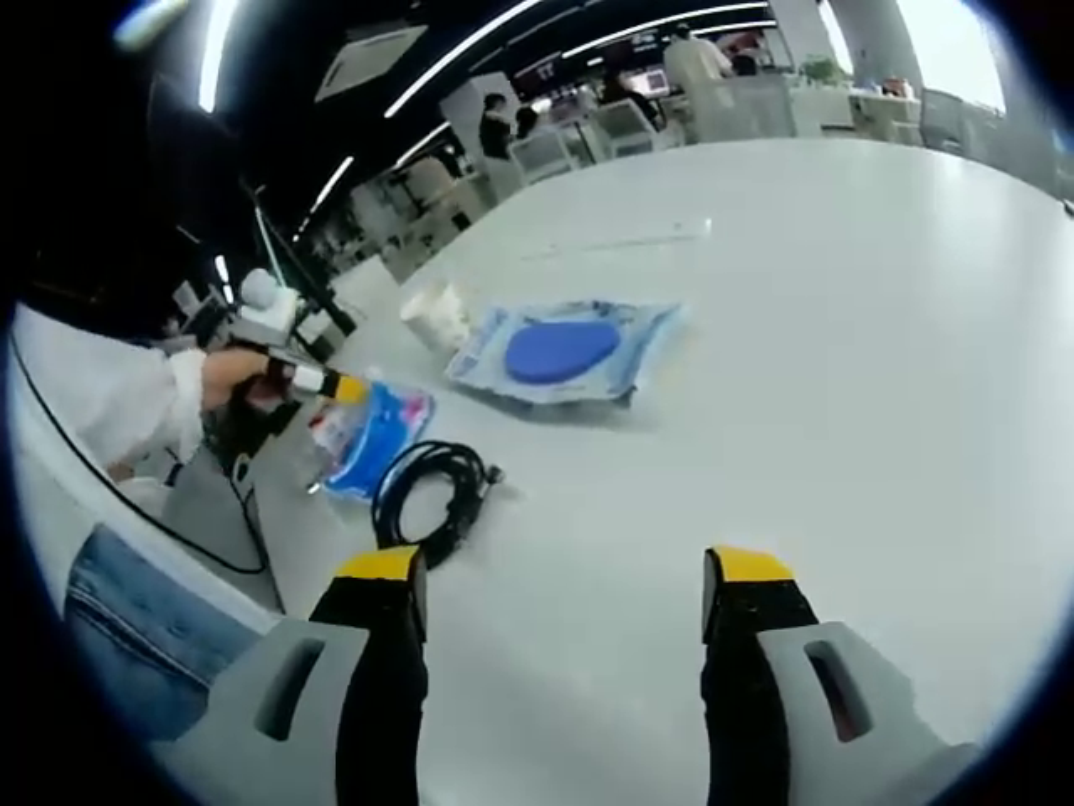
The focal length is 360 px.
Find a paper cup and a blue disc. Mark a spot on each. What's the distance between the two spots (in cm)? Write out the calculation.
Paper cup: at (433, 314), depth ~ 32.7 cm
Blue disc: at (546, 351), depth ~ 29.9 cm
Gap across the image ~ 11.8 cm
Depth gap = 32.7 - 29.9 = 2.8 cm
Straight-line distance = sqrt(gap across the image**2 + depth gap**2) = sqrt(11.8**2 + 2.8**2) = 12.1 cm
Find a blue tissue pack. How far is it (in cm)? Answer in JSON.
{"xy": [583, 351], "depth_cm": 27.9}
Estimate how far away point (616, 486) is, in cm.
20.1
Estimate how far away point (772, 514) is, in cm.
14.6
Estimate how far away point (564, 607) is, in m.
0.161
